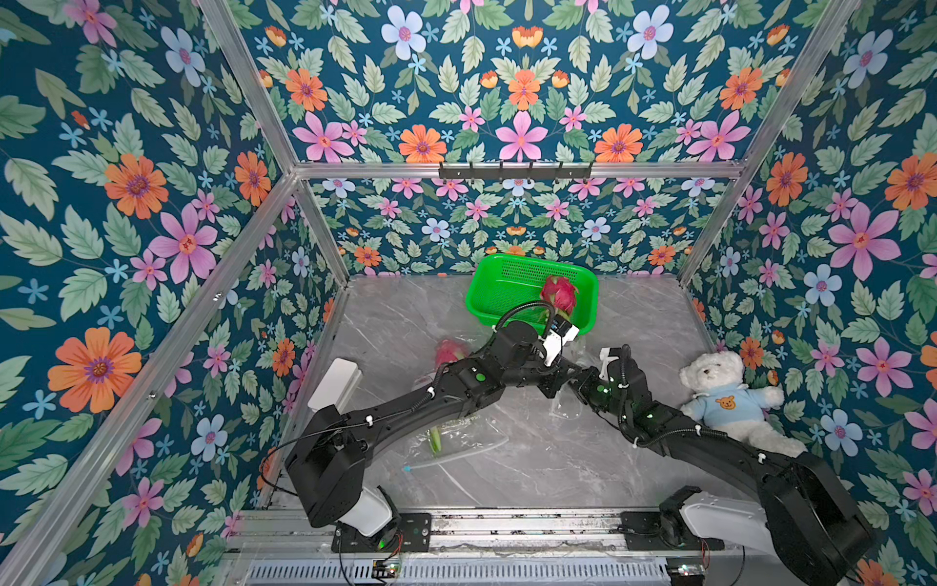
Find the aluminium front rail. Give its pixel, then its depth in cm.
(269, 547), 74.2 cm
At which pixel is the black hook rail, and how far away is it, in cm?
(529, 173), 93.2 cm
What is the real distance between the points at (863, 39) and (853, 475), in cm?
82.1
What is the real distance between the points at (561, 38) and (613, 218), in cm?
50.1
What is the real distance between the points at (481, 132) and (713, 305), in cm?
85.9
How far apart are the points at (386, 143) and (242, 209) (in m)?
0.364
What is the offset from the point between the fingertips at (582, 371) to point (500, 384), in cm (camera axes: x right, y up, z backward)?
-16.8, 0.1, 12.8
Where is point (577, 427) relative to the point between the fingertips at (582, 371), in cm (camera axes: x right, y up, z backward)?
2.8, -16.9, -17.1
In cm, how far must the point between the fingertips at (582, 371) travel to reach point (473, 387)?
26.7
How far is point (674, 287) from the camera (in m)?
1.210
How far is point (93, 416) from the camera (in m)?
0.503
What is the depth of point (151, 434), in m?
0.587
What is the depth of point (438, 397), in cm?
52.5
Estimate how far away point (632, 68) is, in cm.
77.3
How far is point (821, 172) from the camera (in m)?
0.747
